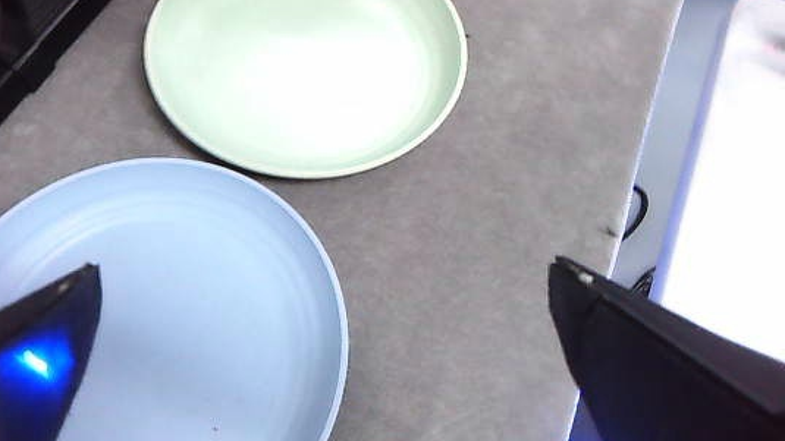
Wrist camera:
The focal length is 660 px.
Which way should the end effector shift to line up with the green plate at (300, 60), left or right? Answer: Left
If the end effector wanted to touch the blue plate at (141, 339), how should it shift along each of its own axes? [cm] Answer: Left by 9.3 cm; down by 13.5 cm; forward by 16.6 cm
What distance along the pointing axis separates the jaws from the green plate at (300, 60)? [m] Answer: 0.315 m
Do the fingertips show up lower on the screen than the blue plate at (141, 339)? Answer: No
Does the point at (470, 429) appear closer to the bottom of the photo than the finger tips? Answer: Yes
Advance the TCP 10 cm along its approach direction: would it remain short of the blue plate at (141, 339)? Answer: Yes
